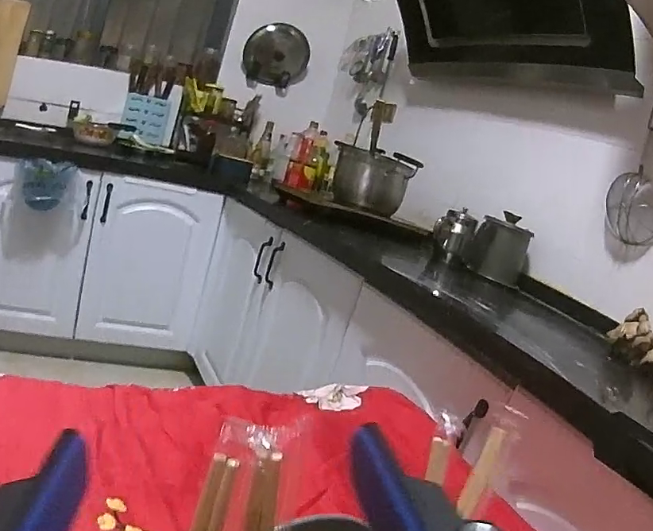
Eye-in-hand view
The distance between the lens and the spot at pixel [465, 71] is 144.7 centimeters.
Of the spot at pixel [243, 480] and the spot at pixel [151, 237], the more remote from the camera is the spot at pixel [151, 237].
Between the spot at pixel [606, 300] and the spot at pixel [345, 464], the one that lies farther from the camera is the spot at pixel [606, 300].
